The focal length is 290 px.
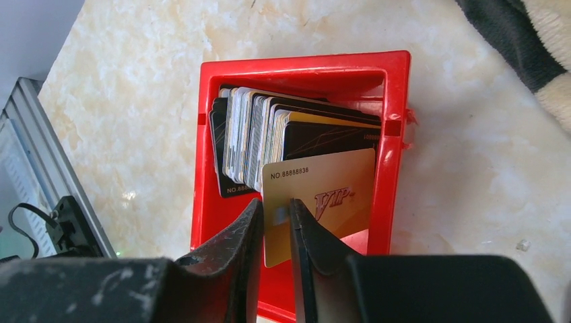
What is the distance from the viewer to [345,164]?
161mm

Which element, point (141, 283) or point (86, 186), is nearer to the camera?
point (141, 283)

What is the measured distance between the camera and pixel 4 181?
0.463 m

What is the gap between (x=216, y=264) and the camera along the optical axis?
0.228 ft

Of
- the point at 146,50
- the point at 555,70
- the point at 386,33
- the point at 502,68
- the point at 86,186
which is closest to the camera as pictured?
the point at 555,70

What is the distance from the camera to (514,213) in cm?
17.1

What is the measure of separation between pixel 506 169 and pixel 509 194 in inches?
0.59

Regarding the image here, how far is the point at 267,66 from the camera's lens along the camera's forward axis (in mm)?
157

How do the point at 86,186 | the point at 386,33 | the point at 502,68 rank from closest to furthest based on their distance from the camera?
the point at 502,68, the point at 386,33, the point at 86,186

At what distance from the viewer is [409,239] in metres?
0.198

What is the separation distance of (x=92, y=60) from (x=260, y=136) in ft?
1.039

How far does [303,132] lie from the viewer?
16.0cm

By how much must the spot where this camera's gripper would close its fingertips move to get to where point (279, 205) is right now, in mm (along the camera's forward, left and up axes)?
(-10, -1, 0)

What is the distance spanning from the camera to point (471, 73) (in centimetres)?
17.9

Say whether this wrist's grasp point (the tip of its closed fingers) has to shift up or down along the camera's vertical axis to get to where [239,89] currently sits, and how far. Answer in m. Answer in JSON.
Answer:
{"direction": "up", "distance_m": 0.064}

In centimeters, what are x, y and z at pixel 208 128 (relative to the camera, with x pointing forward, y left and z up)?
(17.7, 4.7, 2.1)

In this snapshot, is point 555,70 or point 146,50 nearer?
point 555,70

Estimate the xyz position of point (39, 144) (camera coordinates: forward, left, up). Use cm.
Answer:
(41.6, 35.6, 2.8)

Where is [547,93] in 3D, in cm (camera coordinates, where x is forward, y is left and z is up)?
(13.9, -12.6, 3.4)

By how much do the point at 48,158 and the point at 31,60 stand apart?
0.147 meters

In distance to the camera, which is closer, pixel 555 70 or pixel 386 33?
pixel 555 70

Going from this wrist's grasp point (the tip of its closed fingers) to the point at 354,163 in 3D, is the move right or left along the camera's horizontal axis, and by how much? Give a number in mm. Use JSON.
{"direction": "right", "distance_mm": 43}

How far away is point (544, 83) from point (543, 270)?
0.107 m

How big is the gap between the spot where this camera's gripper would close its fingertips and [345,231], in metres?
0.050

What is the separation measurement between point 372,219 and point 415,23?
0.460 ft

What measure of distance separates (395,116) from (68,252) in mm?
420

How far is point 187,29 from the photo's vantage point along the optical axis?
0.932 feet
